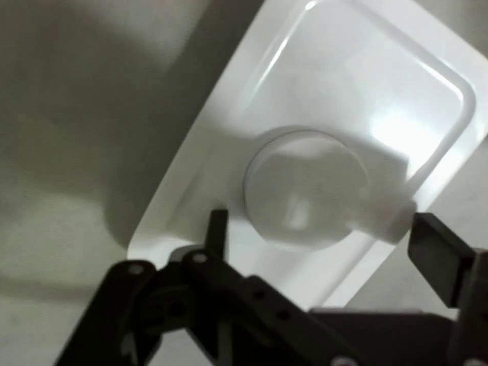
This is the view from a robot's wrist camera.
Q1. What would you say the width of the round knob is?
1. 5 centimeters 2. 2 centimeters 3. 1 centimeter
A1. 1

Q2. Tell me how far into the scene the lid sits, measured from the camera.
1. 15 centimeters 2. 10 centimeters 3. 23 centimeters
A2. 1

